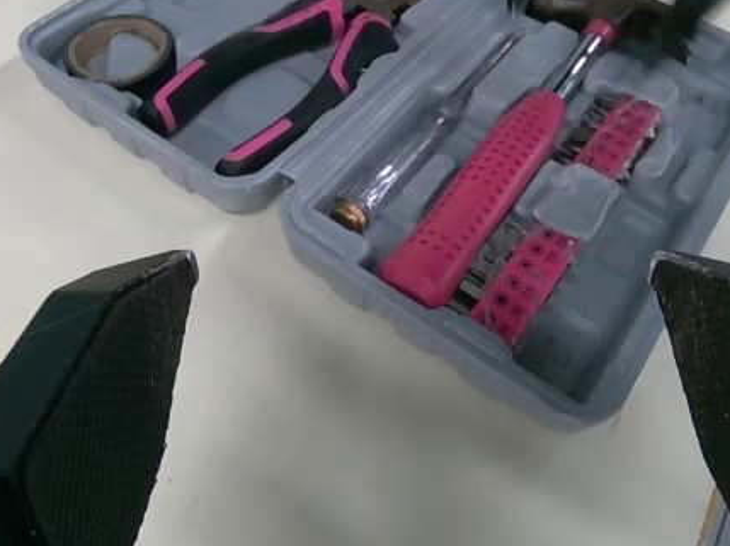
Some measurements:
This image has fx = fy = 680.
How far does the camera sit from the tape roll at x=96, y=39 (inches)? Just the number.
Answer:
10.7
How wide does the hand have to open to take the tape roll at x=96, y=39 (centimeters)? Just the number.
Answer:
4.4
